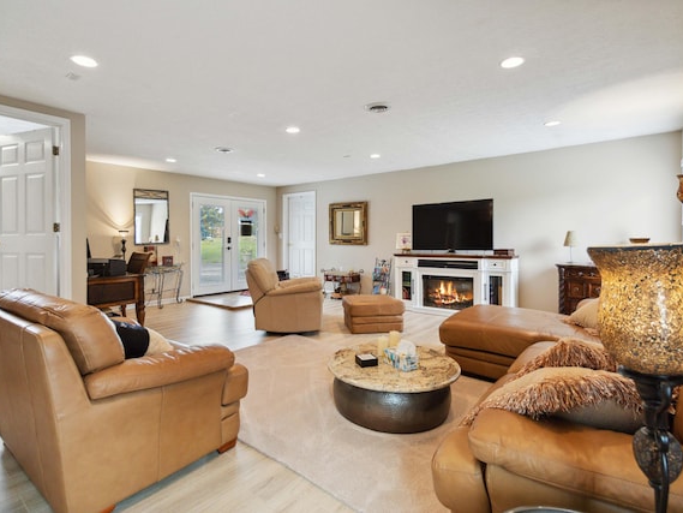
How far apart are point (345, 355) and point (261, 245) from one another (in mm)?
6121

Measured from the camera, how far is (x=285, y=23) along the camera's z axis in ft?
7.01

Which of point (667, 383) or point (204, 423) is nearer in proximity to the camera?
point (667, 383)

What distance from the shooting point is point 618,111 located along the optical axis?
3.73 meters

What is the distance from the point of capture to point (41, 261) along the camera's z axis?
3587 millimetres

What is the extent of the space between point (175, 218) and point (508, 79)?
5989mm

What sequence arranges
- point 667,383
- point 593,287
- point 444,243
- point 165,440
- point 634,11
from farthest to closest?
point 444,243, point 593,287, point 634,11, point 165,440, point 667,383

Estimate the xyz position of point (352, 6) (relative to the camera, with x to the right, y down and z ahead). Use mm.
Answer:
(55, -1299, 1982)

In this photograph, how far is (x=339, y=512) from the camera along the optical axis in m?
1.64

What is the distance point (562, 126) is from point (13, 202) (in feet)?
18.8

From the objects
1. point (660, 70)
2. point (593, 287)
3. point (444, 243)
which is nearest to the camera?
point (660, 70)

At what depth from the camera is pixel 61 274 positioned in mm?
3520

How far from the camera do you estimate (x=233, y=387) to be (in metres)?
2.01

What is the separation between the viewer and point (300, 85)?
9.91ft

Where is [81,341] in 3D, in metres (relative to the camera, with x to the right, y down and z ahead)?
(-1.02, 0.33, 1.47)

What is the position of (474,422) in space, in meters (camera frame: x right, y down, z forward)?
(0.43, 0.54, 1.25)

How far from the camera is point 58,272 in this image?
139 inches

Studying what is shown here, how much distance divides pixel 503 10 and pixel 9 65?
3.25 m

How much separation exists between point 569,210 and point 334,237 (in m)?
4.14

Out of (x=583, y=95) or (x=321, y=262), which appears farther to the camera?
(x=321, y=262)

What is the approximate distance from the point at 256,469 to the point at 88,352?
1013 millimetres

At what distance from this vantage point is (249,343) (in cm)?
426

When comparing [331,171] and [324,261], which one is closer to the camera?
[331,171]
